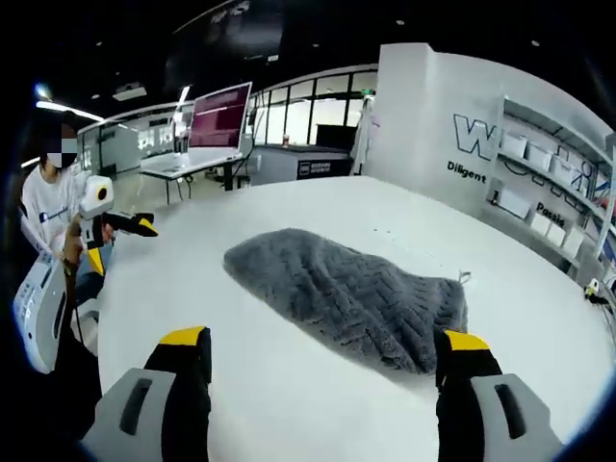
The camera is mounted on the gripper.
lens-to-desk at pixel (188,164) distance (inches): 18.2
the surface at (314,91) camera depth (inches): 147.4
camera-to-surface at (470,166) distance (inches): 72.6
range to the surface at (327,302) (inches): 9.0
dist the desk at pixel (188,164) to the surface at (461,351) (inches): 25.6
